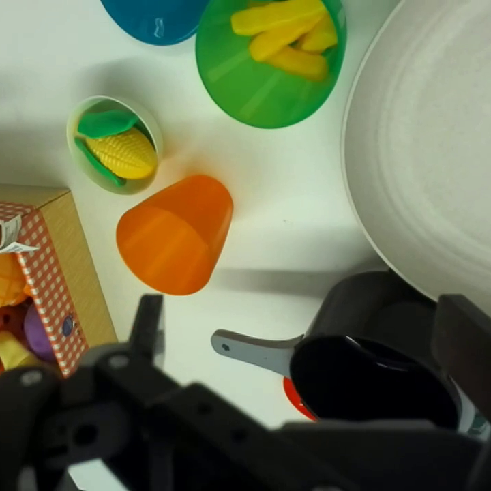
Q: relative to the orange cup near (172, 230), is the lime-green cup near (269, 97) down or up in the photo
A: Up
Q: Horizontally in the photo, is the path from the orange cup near (172, 230) to the lime-green cup near (269, 97) to the right or to the left?
A: Right
Q: To head to the lime-green cup near (269, 97), should the blue lid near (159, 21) move down or up in the image?
A: Down
Q: Is the blue lid on the right-hand or left-hand side of the lime-green cup near (269, 97) in this picture?
A: Left
Q: Does the orange cup near (172, 230) have a width smaller than 20 cm? Yes or no?
A: Yes
